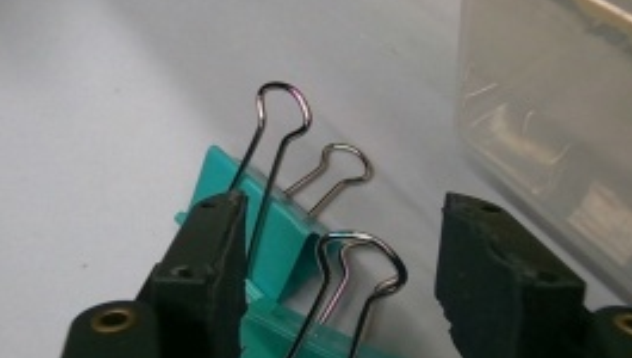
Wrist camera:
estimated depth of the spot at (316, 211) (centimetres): 15.4
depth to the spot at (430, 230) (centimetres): 14.7
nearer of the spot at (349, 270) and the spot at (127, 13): spot at (349, 270)
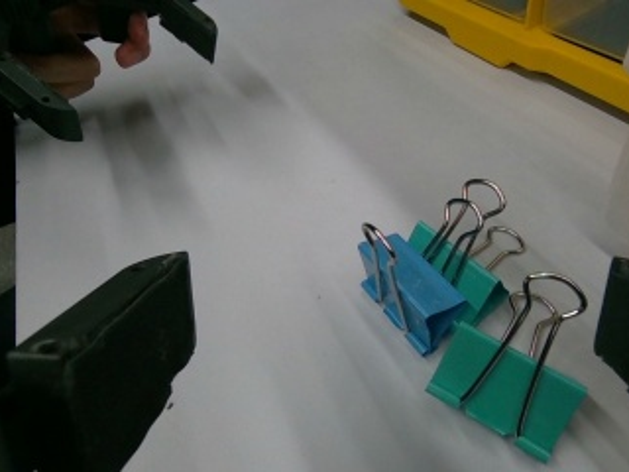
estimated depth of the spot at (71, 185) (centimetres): 29.6
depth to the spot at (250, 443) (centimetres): 15.6
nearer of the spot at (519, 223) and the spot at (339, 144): spot at (519, 223)
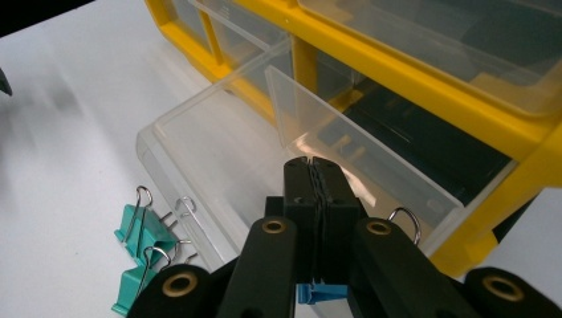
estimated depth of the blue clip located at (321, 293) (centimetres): 8.7
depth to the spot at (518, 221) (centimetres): 19.4
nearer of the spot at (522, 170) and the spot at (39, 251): spot at (522, 170)
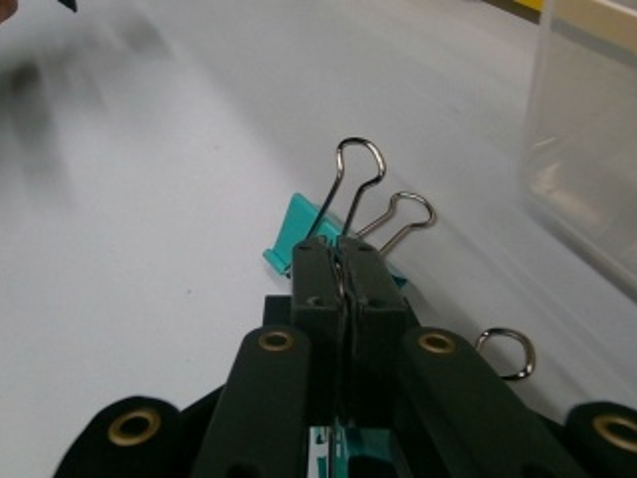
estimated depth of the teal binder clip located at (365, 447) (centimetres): 7.8
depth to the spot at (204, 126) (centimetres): 20.9
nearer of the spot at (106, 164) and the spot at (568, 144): spot at (568, 144)
